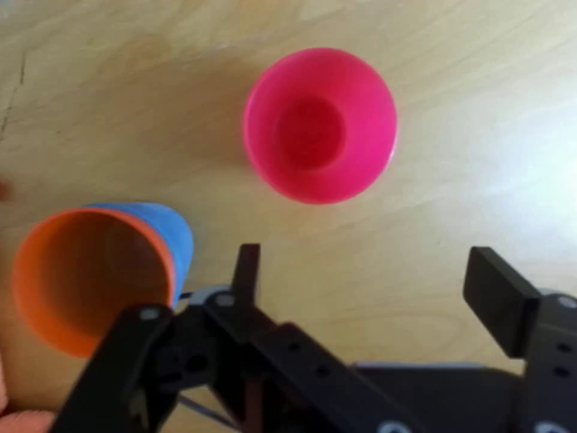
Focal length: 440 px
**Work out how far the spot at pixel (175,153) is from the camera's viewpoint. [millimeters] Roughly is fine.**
Depth: 302 mm.

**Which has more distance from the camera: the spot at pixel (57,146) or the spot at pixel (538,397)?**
The farther one is the spot at pixel (57,146).

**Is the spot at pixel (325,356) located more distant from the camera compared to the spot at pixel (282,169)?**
No.

